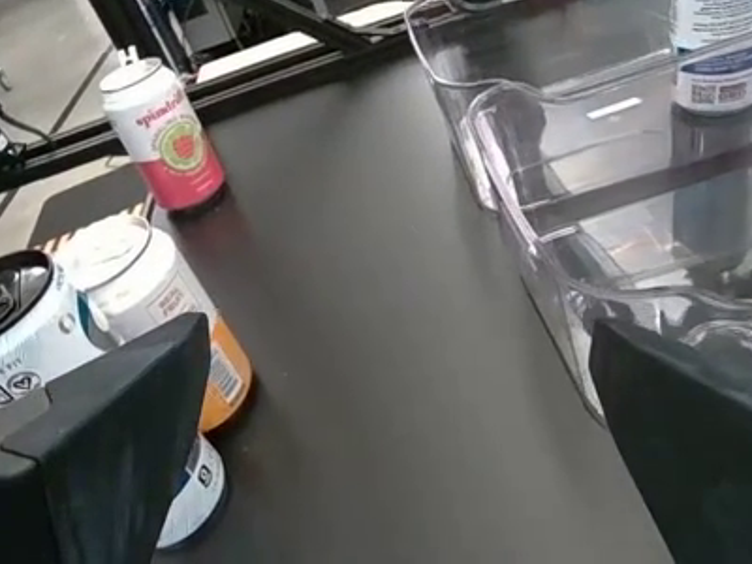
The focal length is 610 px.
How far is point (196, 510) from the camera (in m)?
0.30
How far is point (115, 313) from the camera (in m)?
0.29
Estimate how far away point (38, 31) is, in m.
4.99
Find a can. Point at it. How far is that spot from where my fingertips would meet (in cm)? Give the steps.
Where the fingertips would meet: pixel (403, 331), depth: about 10.9 cm
Can: pixel (147, 106), depth: about 50.0 cm
Forward = object depth - fingertip depth = 50.0 - 10.9 = 39.1 cm
Right of the fingertips: about -17.2 cm
Down from the fingertips: about -11.9 cm
Total distance = sqrt(forward^2 + right^2 + down^2) = sqrt(39.1^2 + (-17.2)^2 + (-11.9)^2) = 44.3 cm
